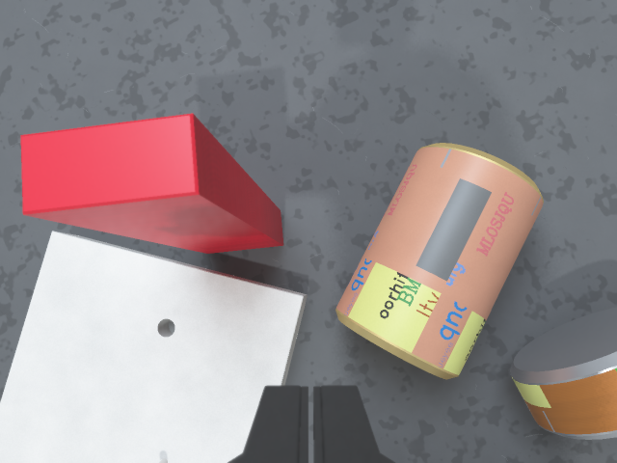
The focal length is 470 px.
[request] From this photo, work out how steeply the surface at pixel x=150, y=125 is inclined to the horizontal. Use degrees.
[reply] 1°
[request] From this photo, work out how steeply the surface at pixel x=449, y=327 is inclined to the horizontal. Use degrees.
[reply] 24°
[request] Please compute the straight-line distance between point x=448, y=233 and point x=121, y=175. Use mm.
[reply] 155 mm
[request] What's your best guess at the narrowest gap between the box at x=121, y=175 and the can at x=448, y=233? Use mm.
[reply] 48 mm
